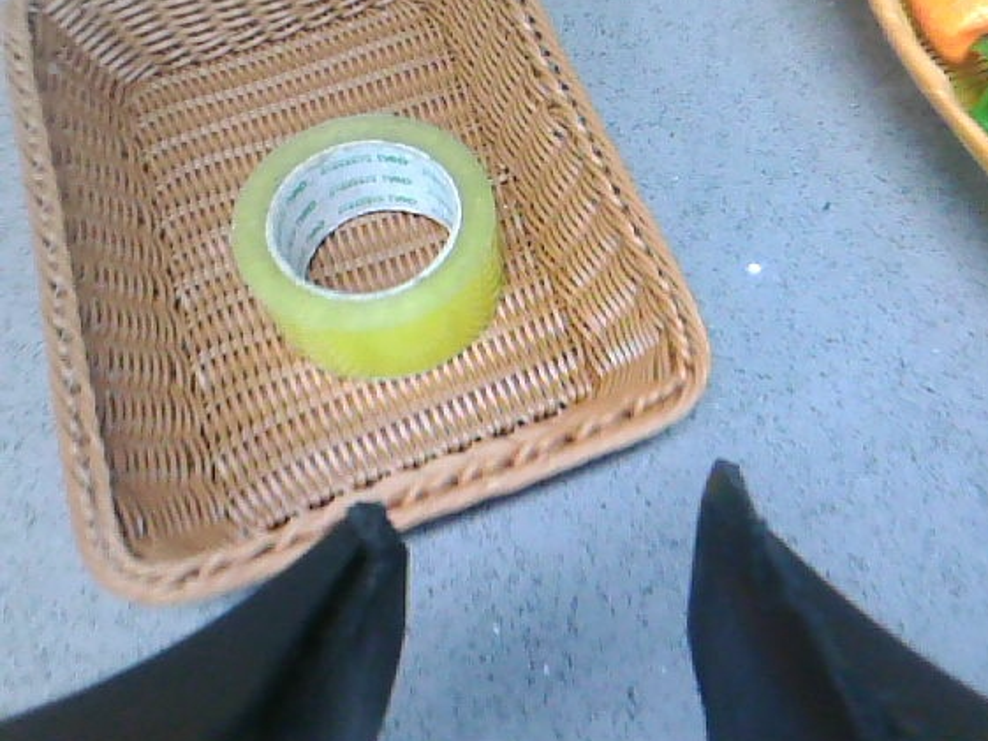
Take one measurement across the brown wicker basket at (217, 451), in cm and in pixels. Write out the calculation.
Actual size ≈ 24.7 cm
Edges: (42, 302), (651, 218)
Size in pixels = √((651 - 42)² + (302 - 218)²) = 615 px
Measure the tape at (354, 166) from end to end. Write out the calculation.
Actual size ≈ 11.6 cm
Edges: (342, 118), (393, 375)
Size in pixels = √((393 - 342)² + (375 - 118)²) = 262 px
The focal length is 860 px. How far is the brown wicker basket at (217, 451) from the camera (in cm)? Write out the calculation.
Distance = focal length · actual size / size in pixels = 860 · 24.7 / 615 = 34.5 cm
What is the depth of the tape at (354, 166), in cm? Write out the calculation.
Distance = focal length · actual size / size in pixels = 860 · 11.6 / 262 = 38.1 cm
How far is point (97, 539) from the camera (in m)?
0.302
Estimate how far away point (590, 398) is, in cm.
37.4
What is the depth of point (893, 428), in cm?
38.6
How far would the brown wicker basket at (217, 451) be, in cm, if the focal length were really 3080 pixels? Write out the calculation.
Distance = focal length · actual size / size in pixels = 3080 · 24.7 / 615 = 123.7 cm
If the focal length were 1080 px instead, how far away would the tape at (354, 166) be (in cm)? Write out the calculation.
Distance = focal length · actual size / size in pixels = 1080 · 11.6 / 262 = 47.8 cm
